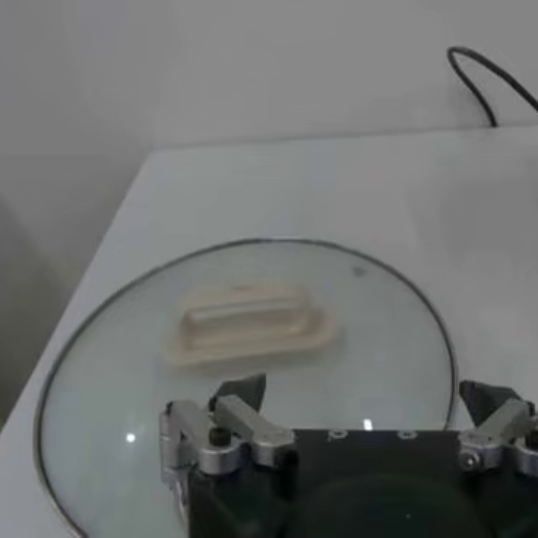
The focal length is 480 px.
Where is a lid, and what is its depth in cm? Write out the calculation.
Pixel: (373, 380)
Endpoints: (35, 457), (423, 297)
Apparent size = √((423 − 35)² + (457 − 297)²) = 420 px
Actual size ≈ 28.7 cm
Depth = focal length × actual size ÷ apparent size = 480 × 28.7 ÷ 420 = 32.8 cm
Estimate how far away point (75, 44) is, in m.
0.540
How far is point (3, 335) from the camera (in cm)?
79.8
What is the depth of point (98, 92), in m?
0.574
